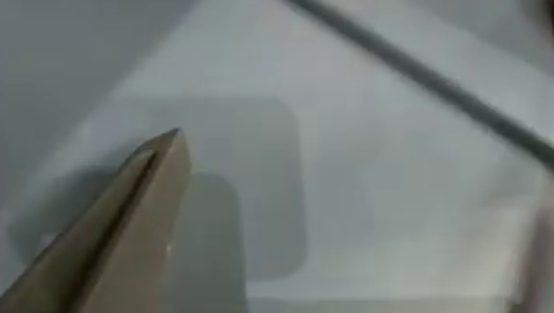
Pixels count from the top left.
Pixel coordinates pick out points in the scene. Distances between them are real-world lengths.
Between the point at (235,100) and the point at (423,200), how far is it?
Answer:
around 5.2 centimeters
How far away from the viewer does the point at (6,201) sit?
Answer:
around 14.2 centimeters
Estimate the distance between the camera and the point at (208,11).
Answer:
around 15.8 centimeters
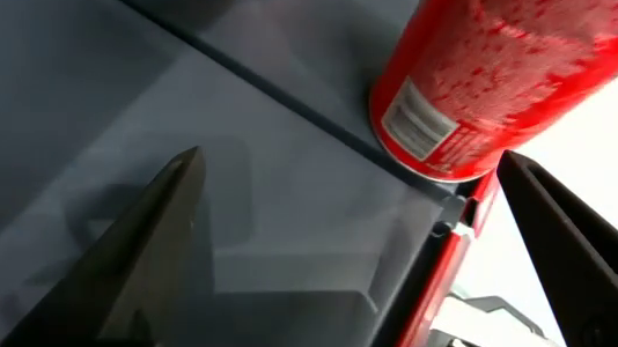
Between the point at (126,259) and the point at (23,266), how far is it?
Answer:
around 8.6 centimeters
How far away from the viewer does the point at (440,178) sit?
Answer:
around 16.1 centimeters
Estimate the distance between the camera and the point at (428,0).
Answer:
around 11.4 centimeters
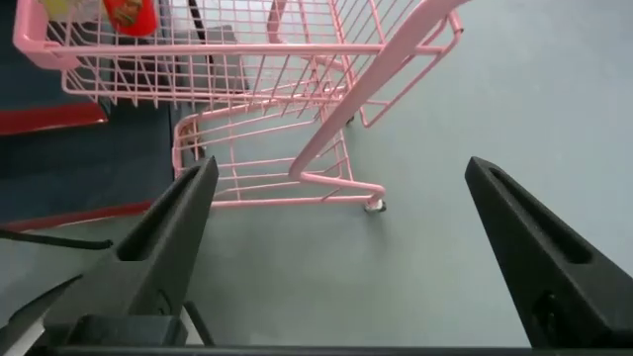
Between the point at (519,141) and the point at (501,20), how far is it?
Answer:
around 58.1 centimeters
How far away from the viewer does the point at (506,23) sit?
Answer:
around 141.4 centimeters
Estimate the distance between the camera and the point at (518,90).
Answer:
around 130.7 centimeters
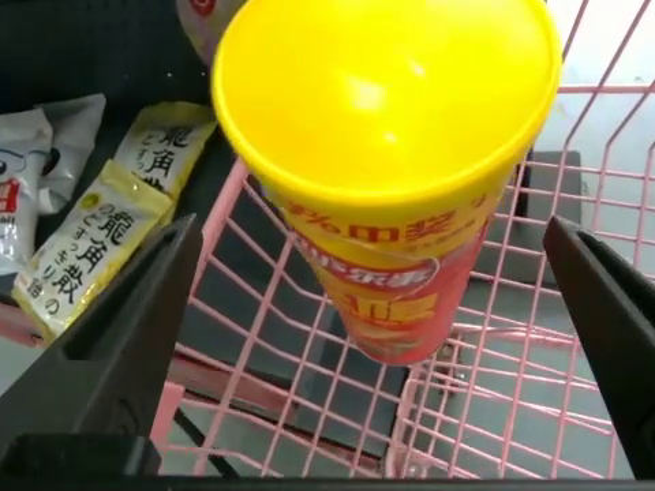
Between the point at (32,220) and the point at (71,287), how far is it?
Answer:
around 14.0 centimeters
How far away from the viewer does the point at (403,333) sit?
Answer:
around 18.0 centimeters
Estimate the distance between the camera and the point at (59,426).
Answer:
around 6.4 centimeters
